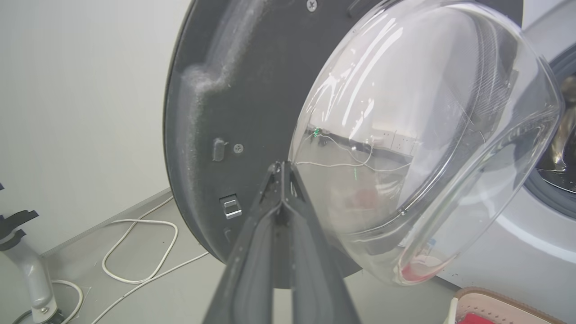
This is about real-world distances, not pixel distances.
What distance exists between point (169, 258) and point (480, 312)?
821 mm

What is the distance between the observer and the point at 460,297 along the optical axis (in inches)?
16.87

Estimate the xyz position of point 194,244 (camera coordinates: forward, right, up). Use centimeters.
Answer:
(74.3, -31.1, -29.9)

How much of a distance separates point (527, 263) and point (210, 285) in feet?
2.457

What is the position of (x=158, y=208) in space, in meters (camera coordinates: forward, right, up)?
(0.900, -0.523, -0.213)

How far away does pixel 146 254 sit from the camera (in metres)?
0.711

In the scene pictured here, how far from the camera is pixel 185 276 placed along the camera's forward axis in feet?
2.115

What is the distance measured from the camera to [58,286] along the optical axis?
0.617m

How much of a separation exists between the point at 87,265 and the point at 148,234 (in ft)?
0.623

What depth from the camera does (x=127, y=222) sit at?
0.840 meters

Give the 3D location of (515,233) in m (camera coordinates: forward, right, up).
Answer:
(0.420, 0.464, -0.156)

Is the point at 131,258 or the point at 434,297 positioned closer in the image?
the point at 434,297

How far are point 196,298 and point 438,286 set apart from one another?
0.660 meters

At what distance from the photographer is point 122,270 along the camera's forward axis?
0.665 meters

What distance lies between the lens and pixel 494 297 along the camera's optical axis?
420mm

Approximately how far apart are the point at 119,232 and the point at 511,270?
3.783ft

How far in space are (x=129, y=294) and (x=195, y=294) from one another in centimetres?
18.6

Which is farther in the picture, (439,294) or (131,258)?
(131,258)

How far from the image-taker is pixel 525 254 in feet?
1.369

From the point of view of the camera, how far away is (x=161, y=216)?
86.2 centimetres
